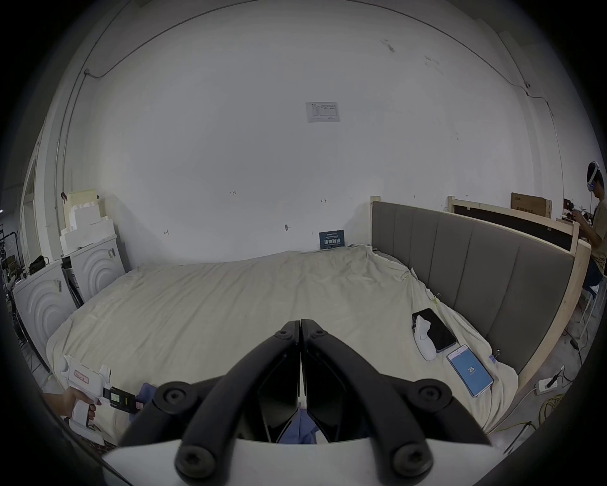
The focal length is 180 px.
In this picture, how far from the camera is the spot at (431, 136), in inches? 42.5 inches
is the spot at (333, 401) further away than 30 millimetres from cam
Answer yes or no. Yes
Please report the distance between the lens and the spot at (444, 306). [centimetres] 43.8 centimetres
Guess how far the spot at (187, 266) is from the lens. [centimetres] 114.4 centimetres
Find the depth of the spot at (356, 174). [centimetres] 116.4 centimetres
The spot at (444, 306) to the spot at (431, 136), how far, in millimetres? 1407 millimetres
